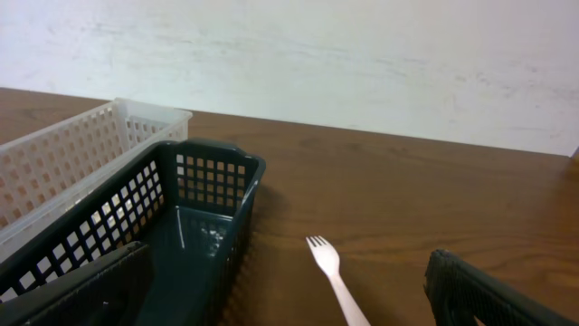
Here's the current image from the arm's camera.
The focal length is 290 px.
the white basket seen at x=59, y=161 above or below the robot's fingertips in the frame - above
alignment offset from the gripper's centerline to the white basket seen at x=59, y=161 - left by 26.7 centimeters / down by 6.9 centimeters
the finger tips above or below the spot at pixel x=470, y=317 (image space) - above
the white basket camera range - 33.8 centimeters
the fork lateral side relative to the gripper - right
